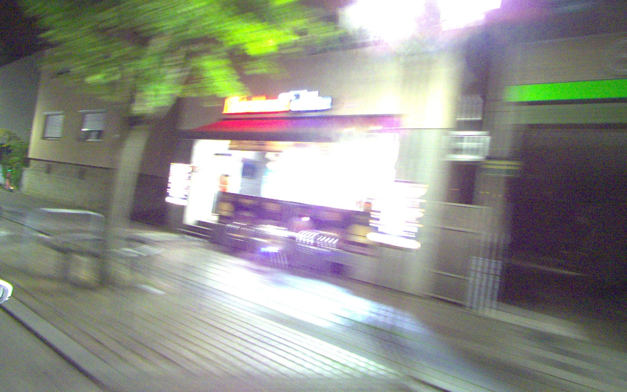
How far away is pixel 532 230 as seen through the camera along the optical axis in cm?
3946

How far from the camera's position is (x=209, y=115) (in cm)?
992

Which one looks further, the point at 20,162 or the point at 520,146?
the point at 20,162

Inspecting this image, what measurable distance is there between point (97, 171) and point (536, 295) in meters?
15.8

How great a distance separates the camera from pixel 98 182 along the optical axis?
1304 cm

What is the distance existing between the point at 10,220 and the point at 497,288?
13353 mm

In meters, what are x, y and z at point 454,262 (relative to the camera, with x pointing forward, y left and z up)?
(6.16, -2.66, -1.07)

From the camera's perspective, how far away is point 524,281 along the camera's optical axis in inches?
418

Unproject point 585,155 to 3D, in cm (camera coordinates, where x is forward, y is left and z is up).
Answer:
(670, -563, 98)

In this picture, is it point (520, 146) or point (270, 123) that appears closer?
point (520, 146)

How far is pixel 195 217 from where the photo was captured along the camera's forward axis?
407 inches

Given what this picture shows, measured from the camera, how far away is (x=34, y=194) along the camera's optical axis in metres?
16.3

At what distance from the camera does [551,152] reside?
6.80 metres

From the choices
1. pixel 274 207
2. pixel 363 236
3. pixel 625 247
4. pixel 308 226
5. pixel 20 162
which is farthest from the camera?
pixel 20 162

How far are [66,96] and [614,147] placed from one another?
65.3ft

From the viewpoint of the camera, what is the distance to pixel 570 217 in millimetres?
37575

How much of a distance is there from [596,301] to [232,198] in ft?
34.3

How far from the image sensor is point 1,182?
19.4m

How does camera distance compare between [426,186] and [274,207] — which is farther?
[274,207]

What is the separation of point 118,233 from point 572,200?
57.4 ft

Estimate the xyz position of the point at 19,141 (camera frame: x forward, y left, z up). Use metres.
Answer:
(18.15, 16.64, 3.44)

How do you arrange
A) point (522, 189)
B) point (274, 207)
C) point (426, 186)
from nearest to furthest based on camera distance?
point (426, 186)
point (274, 207)
point (522, 189)

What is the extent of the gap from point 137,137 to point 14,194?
56.1ft
